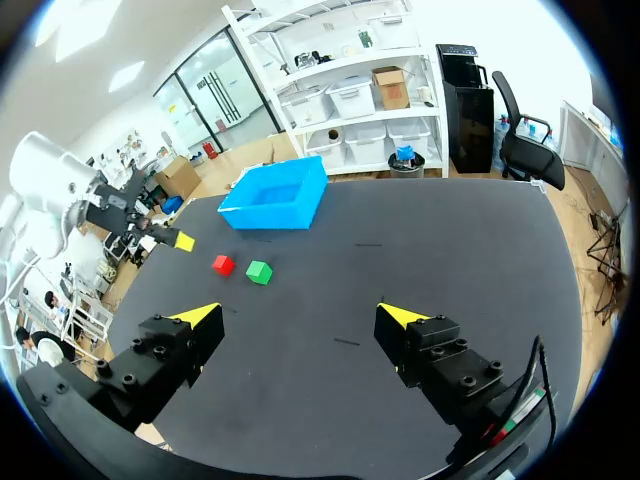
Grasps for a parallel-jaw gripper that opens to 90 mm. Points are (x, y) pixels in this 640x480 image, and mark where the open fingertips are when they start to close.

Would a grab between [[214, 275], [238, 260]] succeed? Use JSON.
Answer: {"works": true}

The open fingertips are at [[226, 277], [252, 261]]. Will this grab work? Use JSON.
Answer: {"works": false, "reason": "misses"}

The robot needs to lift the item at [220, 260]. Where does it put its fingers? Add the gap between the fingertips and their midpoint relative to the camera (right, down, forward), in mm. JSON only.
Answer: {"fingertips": [[217, 277], [234, 257]], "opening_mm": 58, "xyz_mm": [-175, 71, 424]}

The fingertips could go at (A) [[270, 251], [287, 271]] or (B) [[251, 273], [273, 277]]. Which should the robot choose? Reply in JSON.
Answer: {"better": "B", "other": "misses"}

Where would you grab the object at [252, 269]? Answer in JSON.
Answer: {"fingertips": [[245, 278], [279, 270]]}

